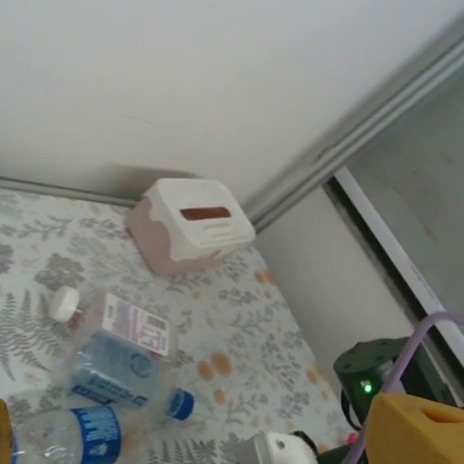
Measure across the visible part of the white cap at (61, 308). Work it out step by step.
Physical size: about 3.8 cm
Edges: (56, 320), (72, 289)
Size in the image = sqrt((72 - 56)^2 + (320 - 289)^2) = 35 px
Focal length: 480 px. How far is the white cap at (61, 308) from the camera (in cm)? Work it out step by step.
Depth = focal length * physical size / size in the image = 480 * 3.8 / 35 = 52.1 cm
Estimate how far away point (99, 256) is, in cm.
65.1
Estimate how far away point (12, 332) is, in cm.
49.7
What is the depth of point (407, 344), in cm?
35.3
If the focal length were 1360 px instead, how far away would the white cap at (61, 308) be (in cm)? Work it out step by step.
Depth = focal length * physical size / size in the image = 1360 * 3.8 / 35 = 147.7 cm
